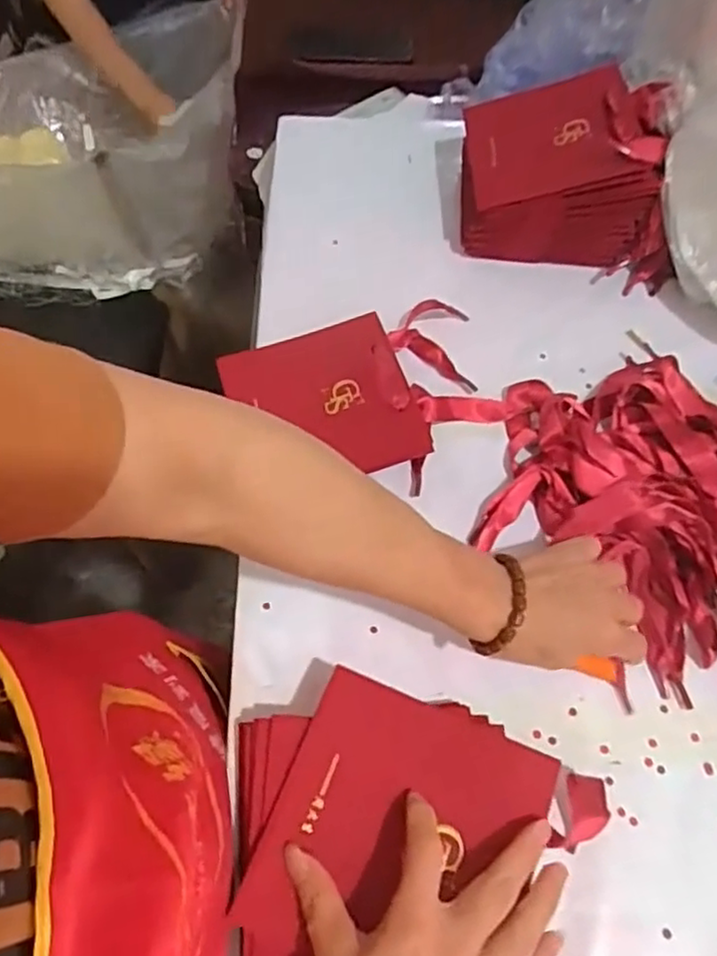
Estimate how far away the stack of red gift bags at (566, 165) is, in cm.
60.1
